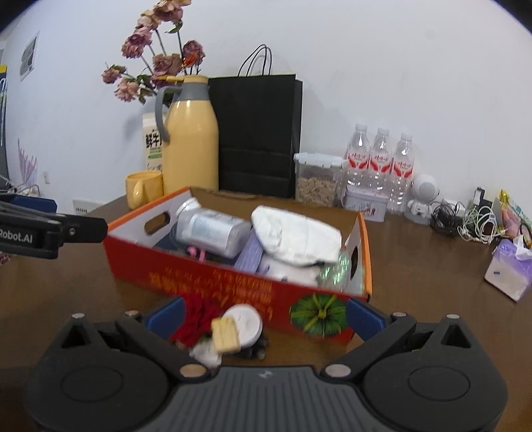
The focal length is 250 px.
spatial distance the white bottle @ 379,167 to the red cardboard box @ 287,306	51 cm
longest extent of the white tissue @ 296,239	10 cm
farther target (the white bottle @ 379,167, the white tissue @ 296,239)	the white bottle
